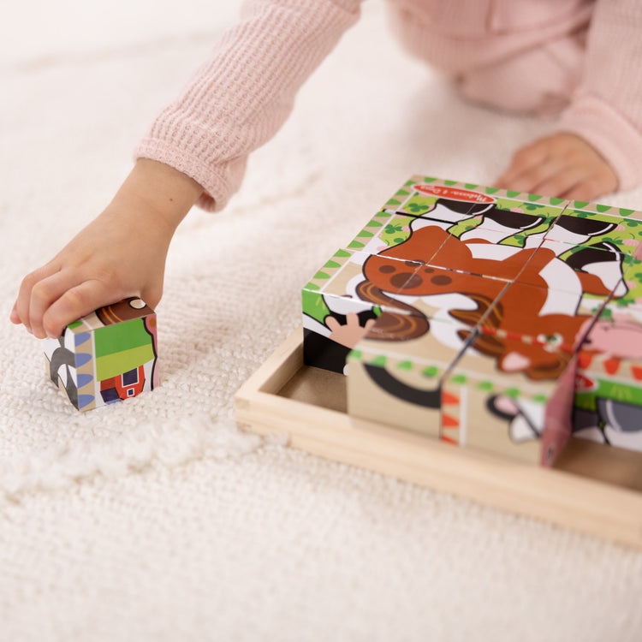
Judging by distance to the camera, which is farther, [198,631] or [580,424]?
[580,424]

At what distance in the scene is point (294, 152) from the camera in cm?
101

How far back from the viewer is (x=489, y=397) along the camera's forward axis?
467 millimetres

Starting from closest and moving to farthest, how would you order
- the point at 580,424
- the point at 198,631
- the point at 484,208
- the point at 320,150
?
the point at 198,631 < the point at 580,424 < the point at 484,208 < the point at 320,150

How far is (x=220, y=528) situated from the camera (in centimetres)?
50

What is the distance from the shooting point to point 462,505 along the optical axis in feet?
1.66

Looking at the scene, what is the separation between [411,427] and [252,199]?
473mm

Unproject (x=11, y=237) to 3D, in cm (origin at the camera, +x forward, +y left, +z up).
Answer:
(86, 34, 9)

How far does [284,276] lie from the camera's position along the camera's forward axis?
2.56ft

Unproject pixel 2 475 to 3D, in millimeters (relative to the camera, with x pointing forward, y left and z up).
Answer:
(547, 221, -107)

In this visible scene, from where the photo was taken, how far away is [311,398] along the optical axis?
1.91ft

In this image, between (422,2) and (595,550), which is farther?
(422,2)

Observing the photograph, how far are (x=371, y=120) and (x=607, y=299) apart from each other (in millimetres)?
636

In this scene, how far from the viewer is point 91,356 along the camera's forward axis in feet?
1.85

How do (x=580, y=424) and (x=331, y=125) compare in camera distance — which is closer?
(x=580, y=424)

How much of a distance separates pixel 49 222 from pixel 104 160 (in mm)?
166

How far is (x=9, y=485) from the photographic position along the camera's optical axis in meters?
0.54

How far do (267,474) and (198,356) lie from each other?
0.16 m

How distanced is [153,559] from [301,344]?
0.20 metres

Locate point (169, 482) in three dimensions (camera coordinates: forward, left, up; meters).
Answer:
(0.54, 0.10, -0.11)

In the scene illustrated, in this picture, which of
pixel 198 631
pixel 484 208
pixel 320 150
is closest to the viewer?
pixel 198 631

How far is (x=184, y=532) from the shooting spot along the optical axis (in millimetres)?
501

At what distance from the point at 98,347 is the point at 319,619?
0.25m
